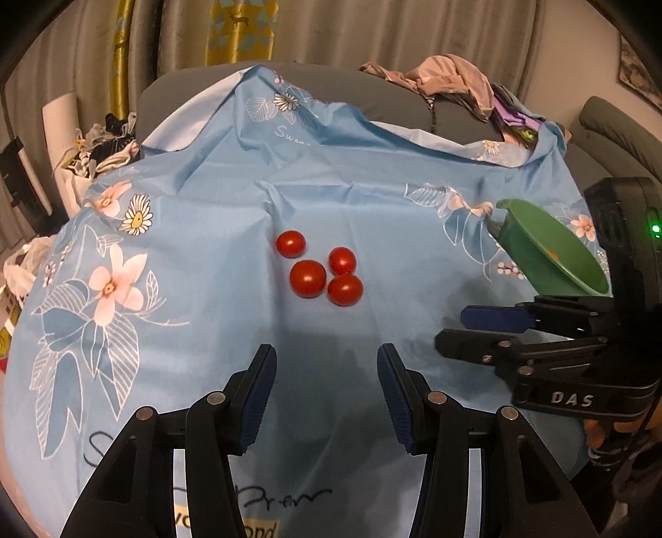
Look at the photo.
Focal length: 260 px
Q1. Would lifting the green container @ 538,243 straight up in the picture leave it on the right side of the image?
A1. yes

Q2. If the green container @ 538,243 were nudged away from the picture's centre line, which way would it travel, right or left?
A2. right

